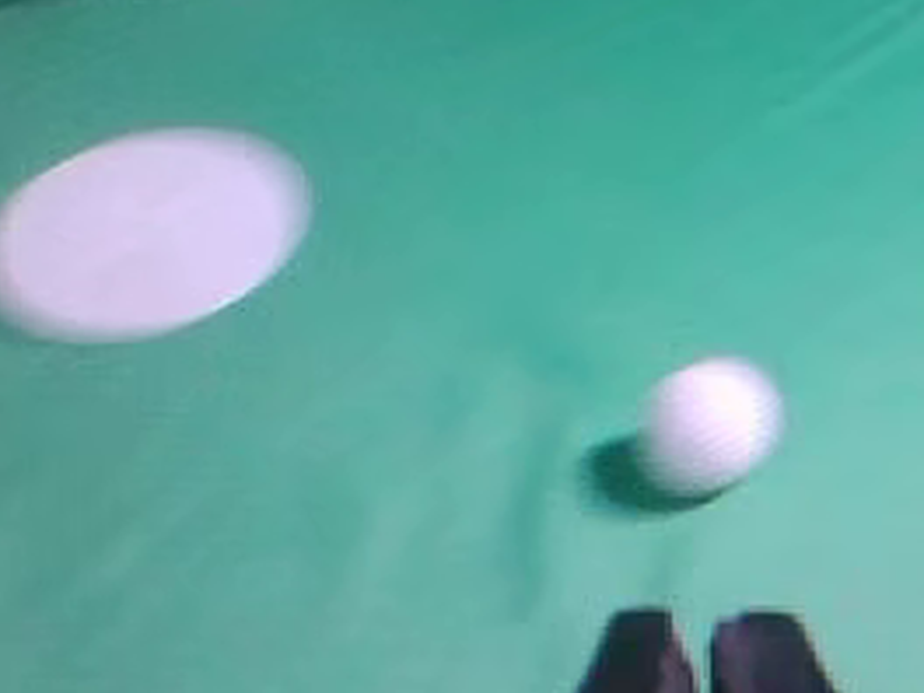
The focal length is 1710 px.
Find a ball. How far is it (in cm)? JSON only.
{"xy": [712, 418], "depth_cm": 54.5}
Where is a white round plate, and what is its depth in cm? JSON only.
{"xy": [127, 243], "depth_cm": 70.1}
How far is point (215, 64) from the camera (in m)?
0.846
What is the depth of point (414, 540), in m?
0.552
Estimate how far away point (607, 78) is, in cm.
80.3
